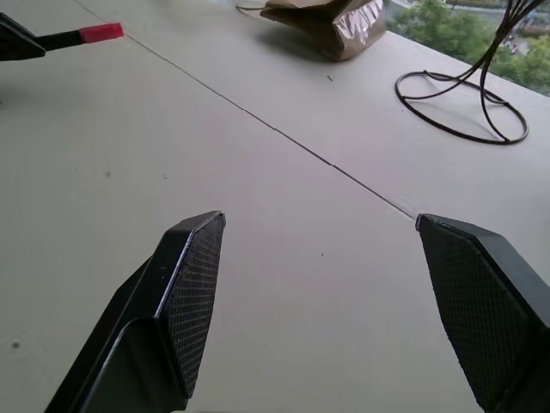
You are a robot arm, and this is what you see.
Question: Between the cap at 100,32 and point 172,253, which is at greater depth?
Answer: cap at 100,32

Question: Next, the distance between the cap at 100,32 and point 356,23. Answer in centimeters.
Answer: 30.3

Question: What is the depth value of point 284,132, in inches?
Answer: 12.1

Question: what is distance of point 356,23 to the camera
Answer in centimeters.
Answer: 42.7

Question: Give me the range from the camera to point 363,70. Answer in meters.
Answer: 0.443

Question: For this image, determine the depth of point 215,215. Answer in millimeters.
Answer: 96

